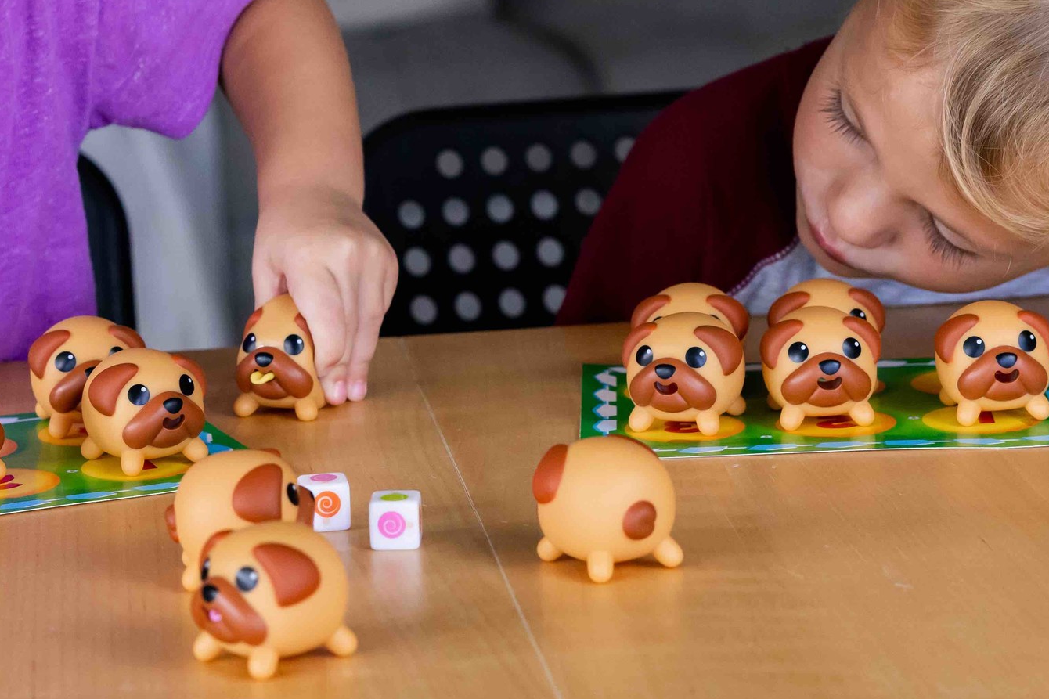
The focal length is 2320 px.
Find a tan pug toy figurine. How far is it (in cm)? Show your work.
Position in the image: (270, 597)
Edge pixels: (192, 603), (347, 591)
Size in pixels = √((347 - 192)² + (603 - 591)²) = 155 px
Real size ≈ 5.1 cm
Depth = focal length · real size / size in pixels = 2320 · 5.1 / 155 = 76.3 cm
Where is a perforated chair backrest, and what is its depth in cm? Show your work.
Position in the image: (493, 204)
Edge pixels: (384, 323), (672, 92)
Size in pixels = √((672 - 384)² + (323 - 92)²) = 369 px
Real size ≈ 20.3 cm
Depth = focal length · real size / size in pixels = 2320 · 20.3 / 369 = 127.6 cm
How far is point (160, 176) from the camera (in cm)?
163.9
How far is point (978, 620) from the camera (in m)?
0.772
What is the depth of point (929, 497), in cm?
84.8
